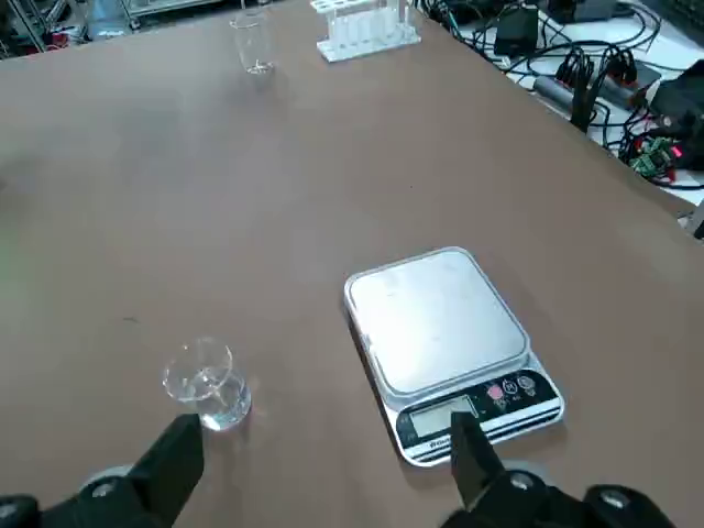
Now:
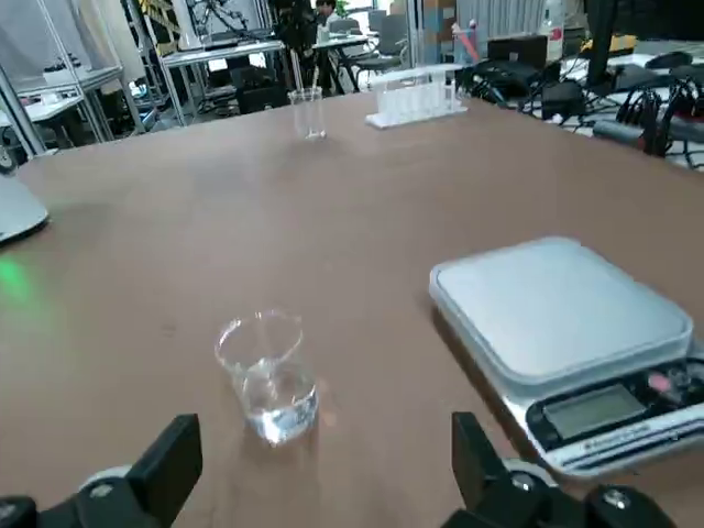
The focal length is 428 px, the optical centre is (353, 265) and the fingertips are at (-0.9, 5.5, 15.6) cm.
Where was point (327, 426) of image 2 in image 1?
[257, 418]
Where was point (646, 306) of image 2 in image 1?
[499, 328]
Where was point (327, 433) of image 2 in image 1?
[257, 425]
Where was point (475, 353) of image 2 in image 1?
[370, 364]
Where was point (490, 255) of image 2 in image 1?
[396, 267]
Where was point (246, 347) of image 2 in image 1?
[189, 364]
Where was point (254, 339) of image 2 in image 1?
[194, 357]
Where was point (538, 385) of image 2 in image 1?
[407, 398]
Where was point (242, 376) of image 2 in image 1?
[189, 387]
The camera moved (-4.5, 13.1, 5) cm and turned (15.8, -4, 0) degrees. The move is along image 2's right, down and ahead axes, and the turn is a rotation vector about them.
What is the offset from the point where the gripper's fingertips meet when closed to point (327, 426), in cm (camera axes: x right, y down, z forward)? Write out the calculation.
Same point in image 1: (257, 418)
Lens distortion: small
Without the rotation = (257, 418) rotated by (-15.8, 4, 0) degrees = (276, 566)
Parallax in y = 566 - 426 = 140 px
Pixels from centre = 566 - 265 = 301 px
Depth = (focal length · move down - pixels from centre · move ahead) / parallax = (428 · 13.1 - 301 · 5) / 140 = (5606.8 - 1505) / 140 = 4101.8 / 140 = 29.3 cm
Right of the camera = (x - centre x) · depth / focal length = (327 - 353) · 29.3 / 428 = -1.8 cm
Down from the camera = (y - centre y) · depth / focal length = (426 - 265) · 29.3 / 428 = 11.0 cm
Offset = (right, down, depth) - fingertips = (-1.8, 11.0, 29.3) - (-0.9, 5.5, 15.6) = (-0.9, 5.5, 13.7) cm
Is that point where the fingertips would close? no
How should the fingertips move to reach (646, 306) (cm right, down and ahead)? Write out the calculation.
Same point in image 1: (499, 328)
Lens distortion: small
Without the rotation = (499, 328) rotated by (-15.8, 4, 0) degrees = (548, 461)
Parallax in y = 461 - 306 = 155 px
Pixels from centre = 461 - 265 = 196 px
Depth = (focal length · move down - pixels from centre · move ahead) / parallax = (428 · 13.1 - 196 · 5) / 155 = (5606.8 - 980) / 155 = 4626.8 / 155 = 29.9 cm
Right of the camera ≈ 20.7 cm
Down from the camera ≈ 2.9 cm
Offset = (right, down, depth) - fingertips = (20.7, 2.9, 29.9) - (-0.9, 5.5, 15.6) = (21.6, -2.6, 14.3) cm
Is that point where the fingertips would close? no
